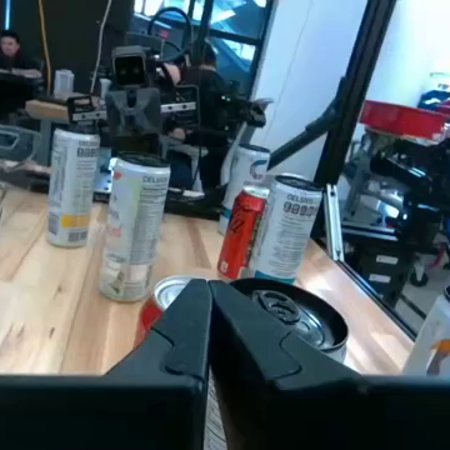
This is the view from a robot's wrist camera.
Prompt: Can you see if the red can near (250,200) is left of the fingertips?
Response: No

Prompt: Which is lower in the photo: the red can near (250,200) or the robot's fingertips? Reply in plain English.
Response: In the photo, the robot's fingertips appear lower than the red can near (250,200).

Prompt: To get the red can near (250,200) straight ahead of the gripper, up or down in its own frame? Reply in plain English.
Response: You'd move down.

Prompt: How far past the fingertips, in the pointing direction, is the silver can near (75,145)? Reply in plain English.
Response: About 35.5 cm, forward only.

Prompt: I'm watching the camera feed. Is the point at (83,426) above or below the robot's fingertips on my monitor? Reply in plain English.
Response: In the frame, the point at (83,426) is below the robot's fingertips.

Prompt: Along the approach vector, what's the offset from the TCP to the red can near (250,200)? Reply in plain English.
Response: 38.4 cm in the pointing direction.

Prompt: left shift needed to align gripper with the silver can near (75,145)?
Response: Yes

